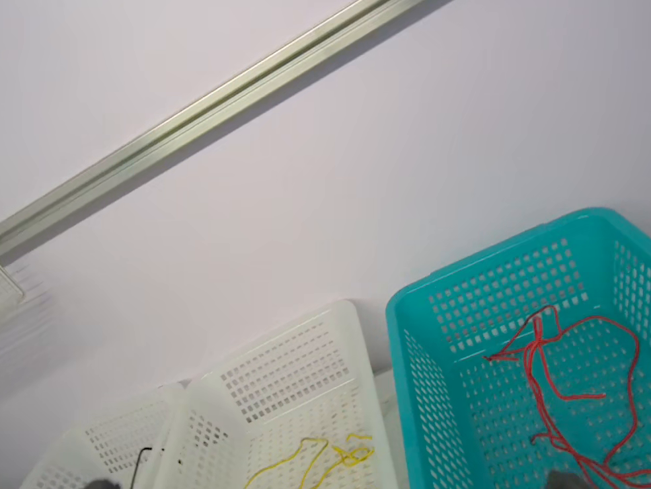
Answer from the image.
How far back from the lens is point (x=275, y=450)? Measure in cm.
58.2

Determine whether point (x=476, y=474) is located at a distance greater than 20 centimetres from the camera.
yep

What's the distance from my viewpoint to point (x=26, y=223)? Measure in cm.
53.2

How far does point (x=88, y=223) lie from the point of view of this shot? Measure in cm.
54.7

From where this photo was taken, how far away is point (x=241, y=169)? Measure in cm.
51.2

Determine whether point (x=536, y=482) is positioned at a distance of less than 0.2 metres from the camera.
nope

